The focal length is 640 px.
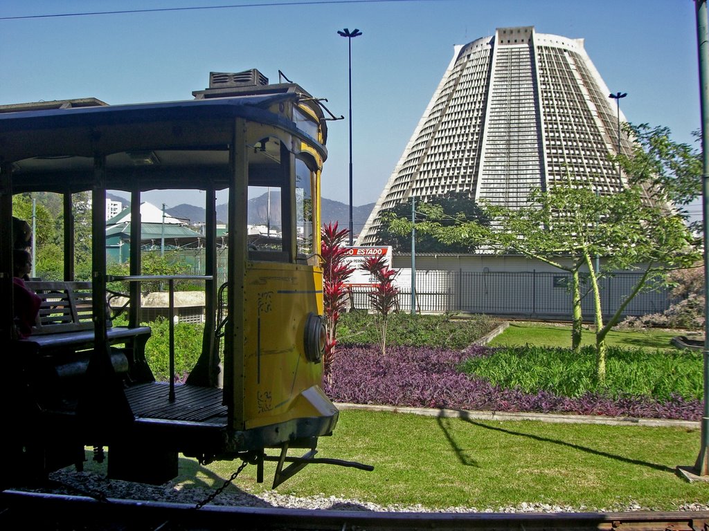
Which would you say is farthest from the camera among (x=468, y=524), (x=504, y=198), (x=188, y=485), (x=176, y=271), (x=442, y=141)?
(x=442, y=141)

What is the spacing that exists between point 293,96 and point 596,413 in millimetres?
6867

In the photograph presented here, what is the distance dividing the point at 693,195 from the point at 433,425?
5.67 metres

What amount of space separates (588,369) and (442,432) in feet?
12.1

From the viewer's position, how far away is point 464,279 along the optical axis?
113ft

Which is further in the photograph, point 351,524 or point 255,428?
point 351,524

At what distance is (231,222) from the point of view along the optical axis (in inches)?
176

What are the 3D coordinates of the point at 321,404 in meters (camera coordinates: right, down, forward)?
(-0.27, 1.13, 5.17)

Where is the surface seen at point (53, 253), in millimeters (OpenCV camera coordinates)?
(-5026, -202, 10609)

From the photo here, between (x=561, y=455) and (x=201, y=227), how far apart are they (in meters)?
5.01

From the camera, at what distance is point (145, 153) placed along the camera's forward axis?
16.9 ft

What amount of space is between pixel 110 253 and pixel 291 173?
183 cm

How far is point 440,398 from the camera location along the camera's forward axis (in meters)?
9.84

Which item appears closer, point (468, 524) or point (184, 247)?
point (468, 524)

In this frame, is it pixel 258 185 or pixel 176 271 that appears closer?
pixel 258 185

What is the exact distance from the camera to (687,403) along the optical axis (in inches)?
373

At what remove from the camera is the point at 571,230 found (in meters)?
11.7

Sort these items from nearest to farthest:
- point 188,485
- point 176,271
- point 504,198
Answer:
1. point 188,485
2. point 176,271
3. point 504,198

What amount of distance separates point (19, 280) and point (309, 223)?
239cm

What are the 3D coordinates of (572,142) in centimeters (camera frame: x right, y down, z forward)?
(2333, -1320, 6781)

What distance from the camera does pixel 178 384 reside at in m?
6.20

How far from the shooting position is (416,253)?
40062 millimetres

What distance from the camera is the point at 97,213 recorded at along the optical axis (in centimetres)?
469
